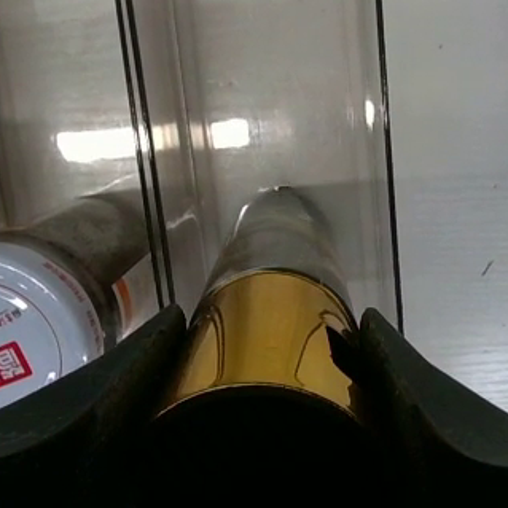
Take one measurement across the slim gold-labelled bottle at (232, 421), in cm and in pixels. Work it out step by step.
True size ≈ 3.8 cm
Endpoints: (145, 444), (369, 387)
Apparent size = √((369 − 145)² + (444 − 387)²) = 231 px
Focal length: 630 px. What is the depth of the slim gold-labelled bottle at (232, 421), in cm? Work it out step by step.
Depth = focal length × true size / apparent size = 630 × 3.8 / 231 = 10.4 cm
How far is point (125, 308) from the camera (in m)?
0.204
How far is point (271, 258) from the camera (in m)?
0.154
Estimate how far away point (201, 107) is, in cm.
25.5
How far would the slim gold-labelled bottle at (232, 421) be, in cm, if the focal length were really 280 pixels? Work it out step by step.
Depth = focal length × true size / apparent size = 280 × 3.8 / 231 = 4.6 cm
